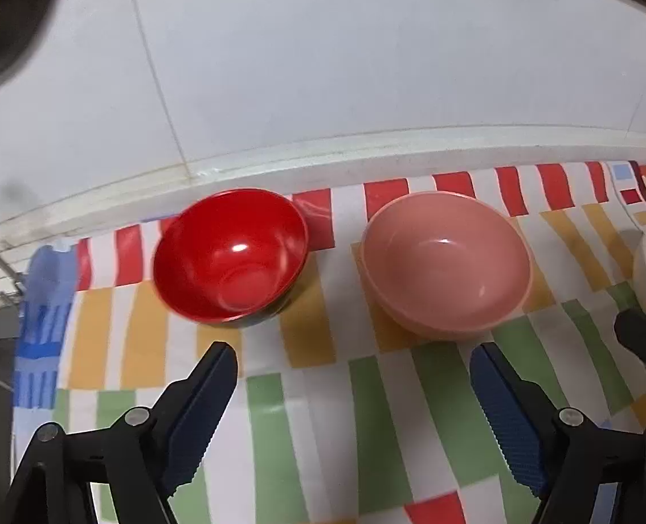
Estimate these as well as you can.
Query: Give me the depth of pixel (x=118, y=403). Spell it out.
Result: Two hundred twenty-three millimetres.
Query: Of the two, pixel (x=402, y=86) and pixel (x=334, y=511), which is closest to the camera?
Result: Pixel (x=334, y=511).
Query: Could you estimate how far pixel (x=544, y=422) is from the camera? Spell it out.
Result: Sixty-five millimetres.
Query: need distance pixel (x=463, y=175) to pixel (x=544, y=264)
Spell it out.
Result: One hundred sixteen millimetres.
